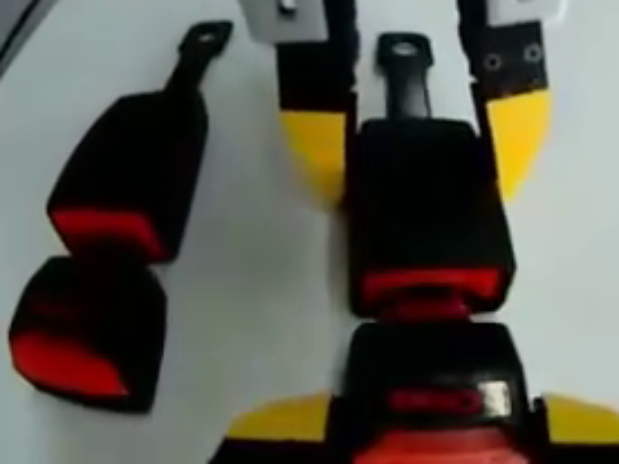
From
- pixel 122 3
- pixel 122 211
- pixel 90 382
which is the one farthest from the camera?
pixel 122 3

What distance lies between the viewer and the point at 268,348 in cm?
15.6

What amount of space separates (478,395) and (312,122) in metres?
0.095

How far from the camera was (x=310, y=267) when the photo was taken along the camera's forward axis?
171 millimetres

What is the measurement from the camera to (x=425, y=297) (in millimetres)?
137

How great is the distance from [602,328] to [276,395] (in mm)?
115

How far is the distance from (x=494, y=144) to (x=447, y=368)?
74 millimetres

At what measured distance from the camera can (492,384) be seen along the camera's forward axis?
0.107 meters

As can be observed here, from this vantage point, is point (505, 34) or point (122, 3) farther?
point (122, 3)

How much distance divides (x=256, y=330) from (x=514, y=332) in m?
0.088

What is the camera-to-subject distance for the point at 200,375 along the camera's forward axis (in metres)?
0.153

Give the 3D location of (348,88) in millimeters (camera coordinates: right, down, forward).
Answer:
(11, -44, 141)

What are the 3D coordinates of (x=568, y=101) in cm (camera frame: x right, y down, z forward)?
(12.9, -6.5, 20.6)

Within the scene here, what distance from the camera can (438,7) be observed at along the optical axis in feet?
0.852

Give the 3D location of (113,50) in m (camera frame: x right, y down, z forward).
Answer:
(-0.129, -0.108, 0.266)

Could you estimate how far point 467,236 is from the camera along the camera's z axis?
0.442ft

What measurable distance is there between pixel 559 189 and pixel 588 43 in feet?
0.417

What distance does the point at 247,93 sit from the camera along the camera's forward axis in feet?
0.744

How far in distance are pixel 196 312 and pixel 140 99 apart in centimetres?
9.3

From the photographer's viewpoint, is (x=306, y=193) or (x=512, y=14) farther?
(x=306, y=193)

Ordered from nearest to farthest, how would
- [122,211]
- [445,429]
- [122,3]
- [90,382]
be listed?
[445,429], [90,382], [122,211], [122,3]

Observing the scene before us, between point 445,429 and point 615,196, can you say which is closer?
point 445,429

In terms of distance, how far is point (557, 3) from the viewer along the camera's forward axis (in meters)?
0.109
